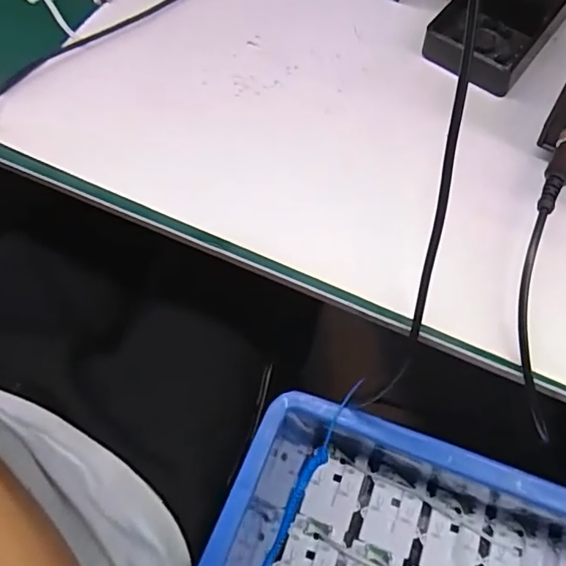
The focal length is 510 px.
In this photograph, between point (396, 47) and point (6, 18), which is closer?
point (396, 47)

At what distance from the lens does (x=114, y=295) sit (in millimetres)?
535

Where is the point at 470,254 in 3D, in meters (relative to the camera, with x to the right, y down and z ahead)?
(0.125, -0.019, 0.325)

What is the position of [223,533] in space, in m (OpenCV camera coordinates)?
(-0.038, 0.185, 0.447)

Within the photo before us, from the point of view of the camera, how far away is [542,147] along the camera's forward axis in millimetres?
297

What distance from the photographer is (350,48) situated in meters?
0.361

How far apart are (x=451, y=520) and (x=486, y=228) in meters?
0.431

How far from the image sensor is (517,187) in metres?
0.305

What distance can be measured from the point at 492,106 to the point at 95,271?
15.91 inches

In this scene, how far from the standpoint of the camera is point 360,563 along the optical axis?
2.038 ft

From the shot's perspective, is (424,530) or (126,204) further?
(424,530)

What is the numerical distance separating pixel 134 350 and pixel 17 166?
0.202 m

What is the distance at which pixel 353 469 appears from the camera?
2.147 ft

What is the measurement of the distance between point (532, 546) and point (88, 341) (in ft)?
1.692

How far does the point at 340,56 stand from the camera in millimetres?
361

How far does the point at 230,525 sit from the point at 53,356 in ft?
0.672

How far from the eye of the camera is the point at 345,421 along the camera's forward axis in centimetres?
44.6

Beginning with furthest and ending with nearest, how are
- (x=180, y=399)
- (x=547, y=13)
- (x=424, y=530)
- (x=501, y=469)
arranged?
(x=424, y=530) > (x=180, y=399) > (x=501, y=469) > (x=547, y=13)

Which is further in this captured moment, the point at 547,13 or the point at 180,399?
the point at 180,399

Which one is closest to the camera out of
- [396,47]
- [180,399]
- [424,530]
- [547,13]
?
[547,13]

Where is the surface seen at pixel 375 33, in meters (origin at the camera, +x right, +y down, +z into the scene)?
(0.069, -0.189, 0.359)

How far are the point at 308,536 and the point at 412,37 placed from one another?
0.544 meters

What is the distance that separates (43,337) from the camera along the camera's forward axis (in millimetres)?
512
